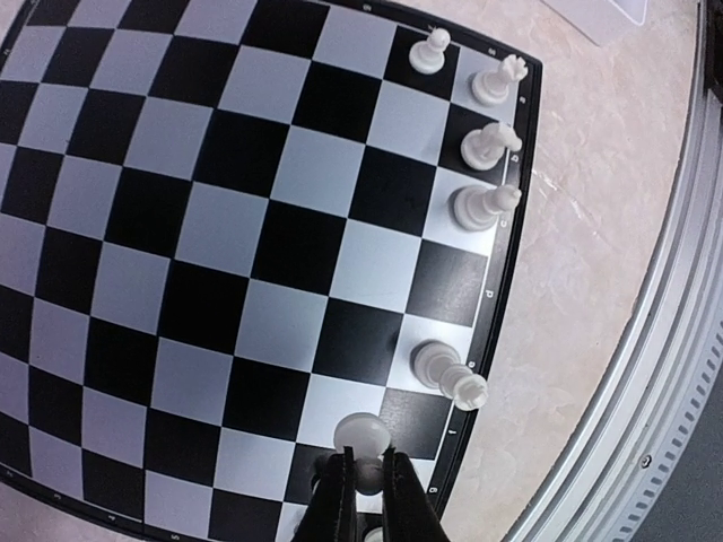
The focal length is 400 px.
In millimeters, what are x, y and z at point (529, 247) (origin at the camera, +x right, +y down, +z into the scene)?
(84, -12, 190)

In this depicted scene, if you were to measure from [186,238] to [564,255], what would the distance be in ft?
0.597

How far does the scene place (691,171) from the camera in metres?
0.217

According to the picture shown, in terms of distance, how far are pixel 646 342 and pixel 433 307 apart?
0.161 meters

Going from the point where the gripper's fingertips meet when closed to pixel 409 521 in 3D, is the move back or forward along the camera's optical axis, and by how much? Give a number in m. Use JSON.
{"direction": "back", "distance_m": 0.031}

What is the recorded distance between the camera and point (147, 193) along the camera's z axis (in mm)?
142

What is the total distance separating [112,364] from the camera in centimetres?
14.0

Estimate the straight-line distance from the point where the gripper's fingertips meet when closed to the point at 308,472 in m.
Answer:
0.076

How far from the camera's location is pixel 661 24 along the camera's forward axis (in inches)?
8.42

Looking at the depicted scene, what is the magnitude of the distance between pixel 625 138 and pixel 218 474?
0.945ft

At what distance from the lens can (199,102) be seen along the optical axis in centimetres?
14.5

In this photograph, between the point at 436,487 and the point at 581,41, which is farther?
the point at 581,41

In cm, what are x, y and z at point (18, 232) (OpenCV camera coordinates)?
(-15.3, -1.8, 13.0)

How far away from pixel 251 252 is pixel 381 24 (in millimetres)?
117

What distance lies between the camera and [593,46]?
198 mm

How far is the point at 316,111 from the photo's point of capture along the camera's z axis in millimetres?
153

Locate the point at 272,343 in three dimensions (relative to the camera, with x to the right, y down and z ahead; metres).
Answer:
(-0.036, 0.028, 0.153)

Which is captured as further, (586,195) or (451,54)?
(586,195)

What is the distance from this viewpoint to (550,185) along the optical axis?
0.629 ft

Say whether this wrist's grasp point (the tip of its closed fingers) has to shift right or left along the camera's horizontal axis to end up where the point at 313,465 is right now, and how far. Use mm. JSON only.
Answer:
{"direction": "left", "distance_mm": 23}

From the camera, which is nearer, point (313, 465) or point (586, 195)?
point (313, 465)

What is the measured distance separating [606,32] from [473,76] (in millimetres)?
115

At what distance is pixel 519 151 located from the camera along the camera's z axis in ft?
0.557

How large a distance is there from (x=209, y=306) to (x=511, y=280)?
0.129 metres

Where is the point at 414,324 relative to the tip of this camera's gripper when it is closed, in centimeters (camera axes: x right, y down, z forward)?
(1.9, -2.9, 6.8)
